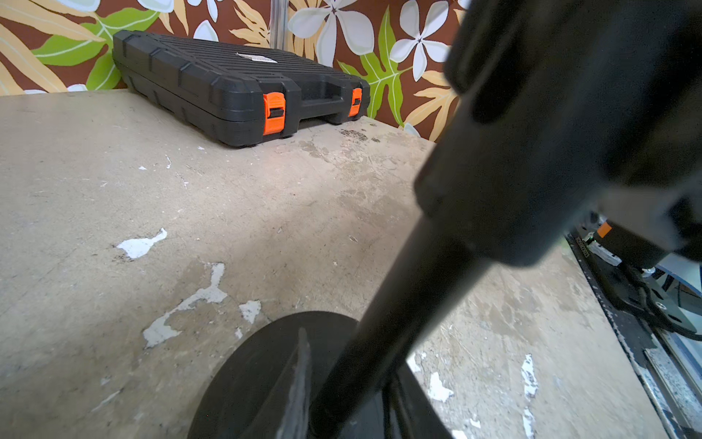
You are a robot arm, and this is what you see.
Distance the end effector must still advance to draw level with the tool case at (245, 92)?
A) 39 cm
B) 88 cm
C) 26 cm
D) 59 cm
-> C
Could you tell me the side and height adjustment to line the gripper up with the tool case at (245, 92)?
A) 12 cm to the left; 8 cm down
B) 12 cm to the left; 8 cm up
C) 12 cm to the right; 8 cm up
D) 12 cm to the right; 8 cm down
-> B
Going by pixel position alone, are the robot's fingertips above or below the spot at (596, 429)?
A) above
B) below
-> A
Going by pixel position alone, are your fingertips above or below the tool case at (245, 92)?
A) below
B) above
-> A
